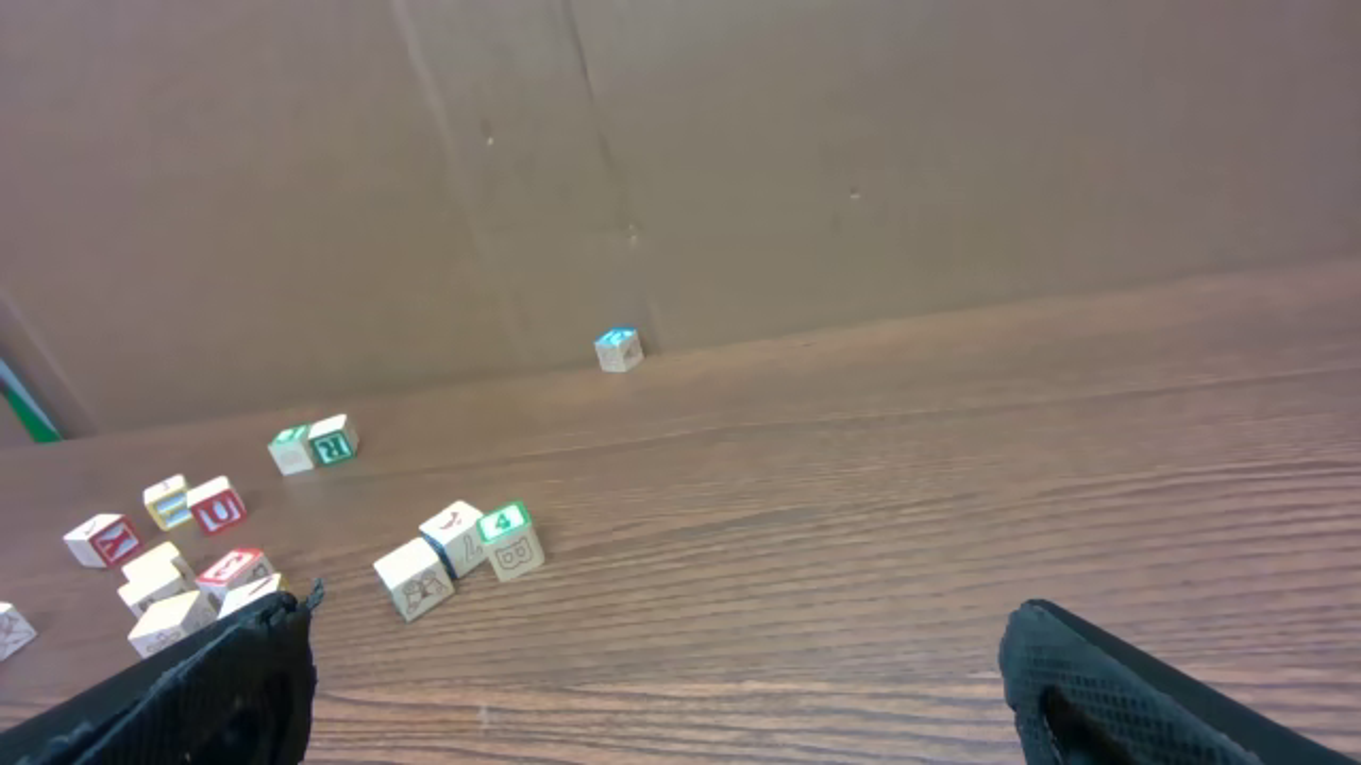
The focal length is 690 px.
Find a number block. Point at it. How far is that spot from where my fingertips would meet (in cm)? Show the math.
Where the fingertips would meet: at (673, 633), depth ≈ 9.5 cm
Number block: at (507, 534), depth ≈ 39.5 cm
Ahead = object depth - fingertip depth = 39.5 - 9.5 = 30.0 cm
Right of the fingertips ≈ -9.6 cm
Down from the fingertips ≈ 5.4 cm
Distance = √(ahead² + right² + down²) = √(30.0² + (-9.6)² + 5.4²) = 32.0 cm
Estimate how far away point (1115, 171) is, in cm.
51.6
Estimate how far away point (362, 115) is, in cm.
60.5
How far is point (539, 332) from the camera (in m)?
0.672
